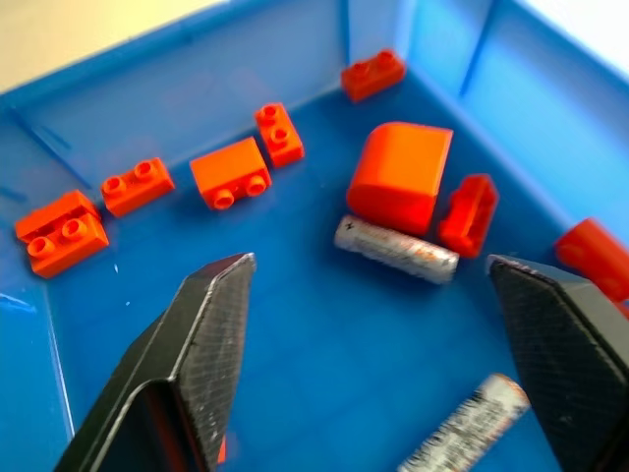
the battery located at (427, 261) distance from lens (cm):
15.5
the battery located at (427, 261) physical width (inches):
0.6
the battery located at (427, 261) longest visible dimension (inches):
2.0
